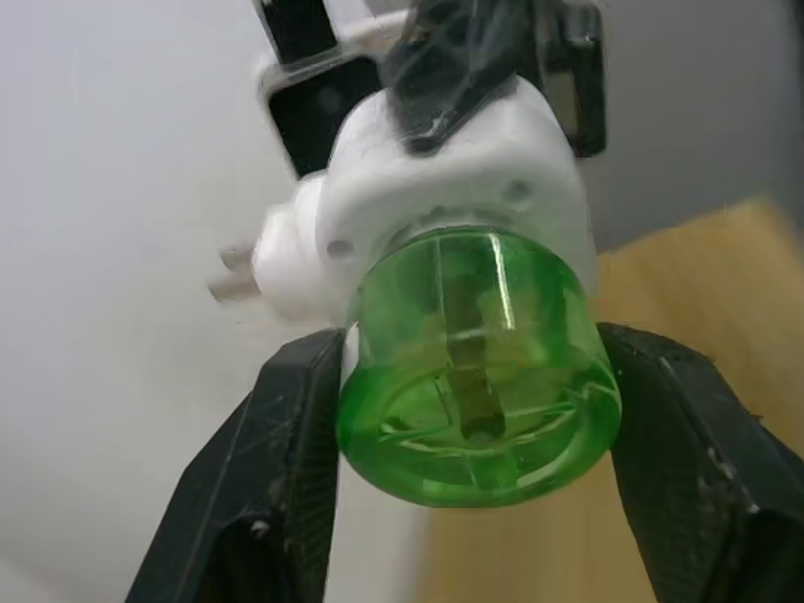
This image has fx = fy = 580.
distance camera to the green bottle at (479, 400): 8 centimeters.
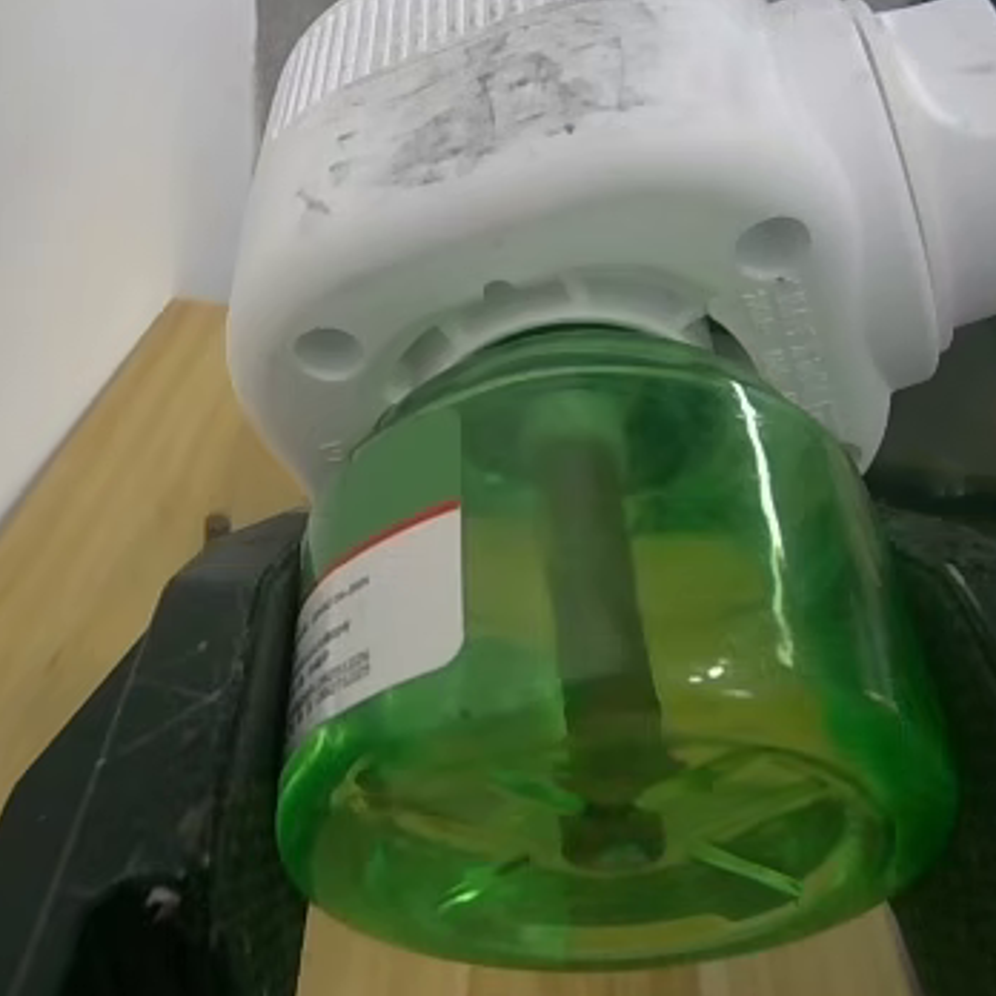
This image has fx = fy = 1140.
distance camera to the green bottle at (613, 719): 6 centimeters.
